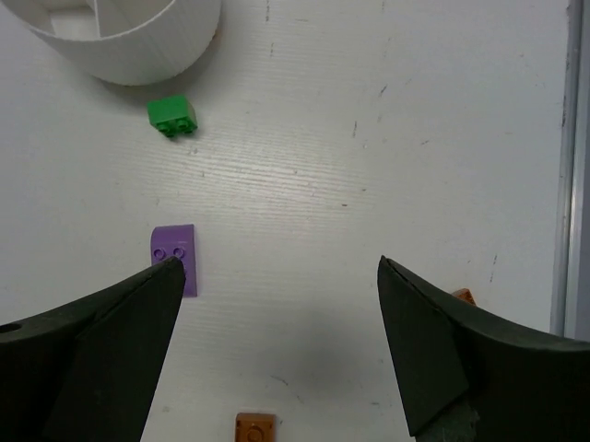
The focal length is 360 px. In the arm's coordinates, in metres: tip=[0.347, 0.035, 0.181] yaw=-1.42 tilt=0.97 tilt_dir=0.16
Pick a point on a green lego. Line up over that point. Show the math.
Green lego: at (171, 114)
Where the gripper would land: (289, 262)
Gap right in the image ~ -0.096 m
Gap up in the image ~ 0.119 m
Image right, in the arm's axes = (cos(yaw), sin(yaw)) = (cos(-1.42), sin(-1.42)) = (0.150, -0.989)
Image up, in the arm's axes = (-sin(yaw), cos(yaw)) = (0.989, 0.150)
Move = gap right * image right + gap up * image up = -0.096 * (0.150, -0.989) + 0.119 * (0.989, 0.150) = (0.103, 0.113) m
Target = tip + move = (0.347, 0.035) + (0.103, 0.113) = (0.450, 0.148) m
Distance to move = sqrt(0.103**2 + 0.113**2) = 0.153 m
Lined up before the move (within 0.02 m)? 0.153 >= 0.02, so no
